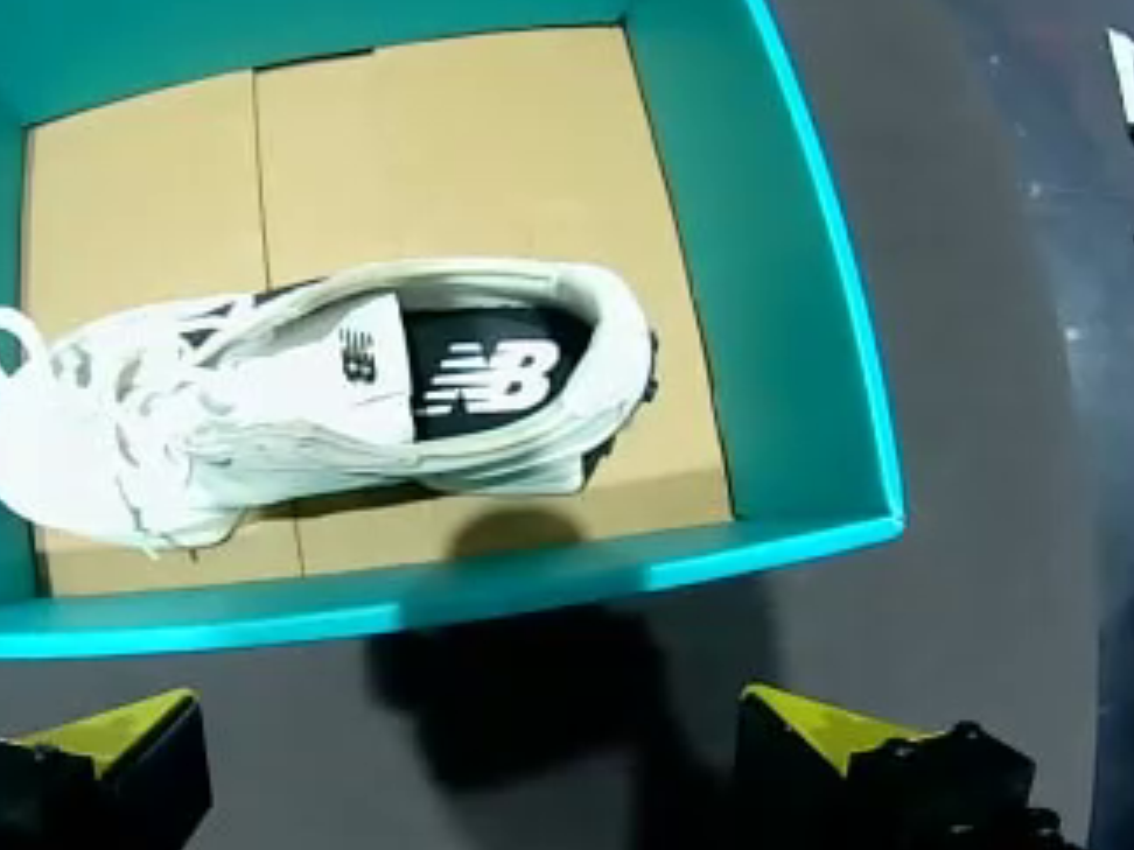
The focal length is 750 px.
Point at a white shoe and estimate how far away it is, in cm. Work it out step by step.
Position in the image: (316, 390)
Edge pixels: (304, 285), (329, 497)
Apparent span = √((329 - 304)² + (497 - 285)²) = 213 px
Physical span ≈ 7.5 cm
Distance from the camera = focal length · physical span / apparent span = 750 · 7.5 / 213 = 26.4 cm
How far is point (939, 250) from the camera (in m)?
0.38
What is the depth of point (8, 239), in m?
0.34
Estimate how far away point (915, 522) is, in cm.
35.8
